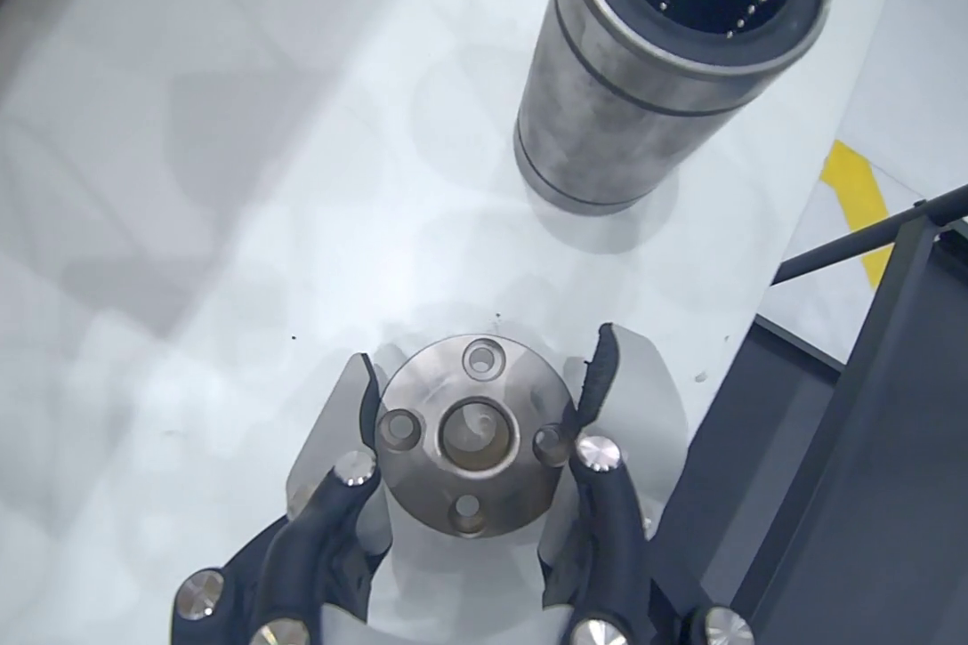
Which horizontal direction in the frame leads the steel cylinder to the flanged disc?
left

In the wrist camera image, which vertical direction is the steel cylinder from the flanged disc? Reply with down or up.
up

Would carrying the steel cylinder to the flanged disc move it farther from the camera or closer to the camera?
farther

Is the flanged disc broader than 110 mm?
No

